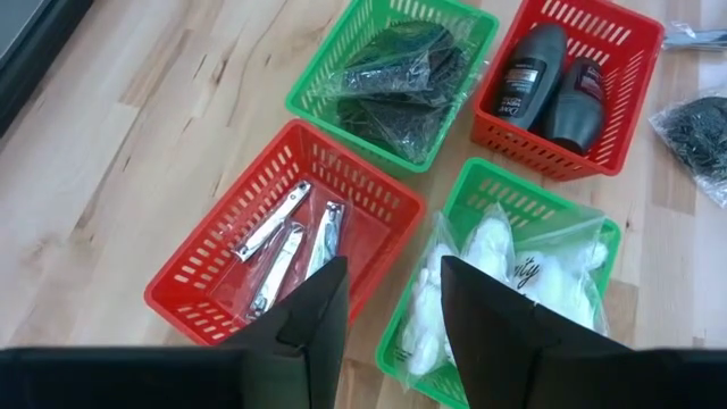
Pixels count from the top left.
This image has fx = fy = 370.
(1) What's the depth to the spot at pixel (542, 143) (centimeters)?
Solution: about 26.3 cm
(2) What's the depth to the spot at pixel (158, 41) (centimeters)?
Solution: about 34.1 cm
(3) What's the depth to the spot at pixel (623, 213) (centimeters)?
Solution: about 30.9 cm
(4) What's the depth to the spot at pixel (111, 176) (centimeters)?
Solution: about 30.0 cm
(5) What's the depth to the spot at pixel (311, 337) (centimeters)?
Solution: about 6.0 cm
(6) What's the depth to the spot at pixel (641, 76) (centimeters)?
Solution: about 28.4 cm
